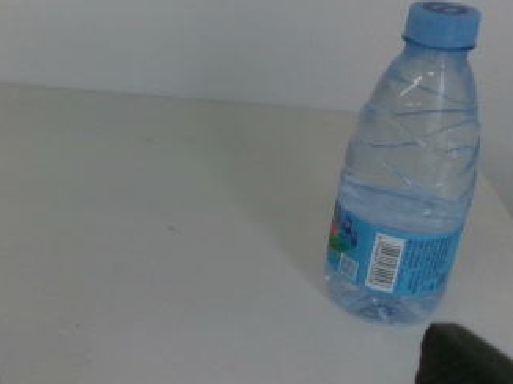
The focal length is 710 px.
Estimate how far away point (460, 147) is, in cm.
34.1
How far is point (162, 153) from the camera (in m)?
0.55
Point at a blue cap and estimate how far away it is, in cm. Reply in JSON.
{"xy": [442, 22], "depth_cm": 31.7}
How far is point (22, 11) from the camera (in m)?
0.63
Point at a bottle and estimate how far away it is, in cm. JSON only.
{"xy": [408, 178], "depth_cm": 34.8}
